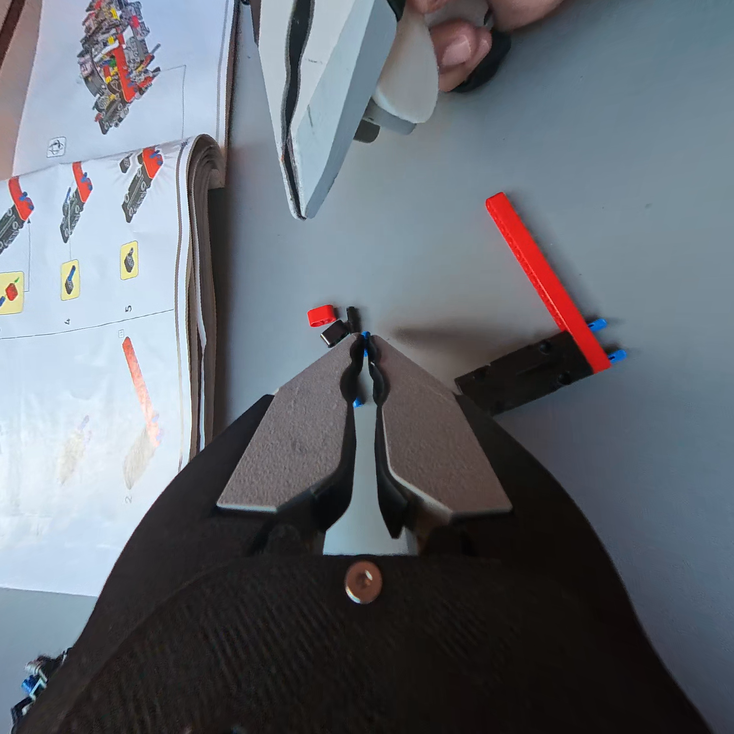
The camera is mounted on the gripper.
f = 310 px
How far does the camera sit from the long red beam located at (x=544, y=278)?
14.9 cm
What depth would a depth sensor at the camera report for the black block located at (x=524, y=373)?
14.4 cm
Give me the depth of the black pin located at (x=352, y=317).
16.9 cm
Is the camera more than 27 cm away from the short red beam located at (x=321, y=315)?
no
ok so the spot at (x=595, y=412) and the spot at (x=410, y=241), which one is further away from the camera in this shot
the spot at (x=410, y=241)
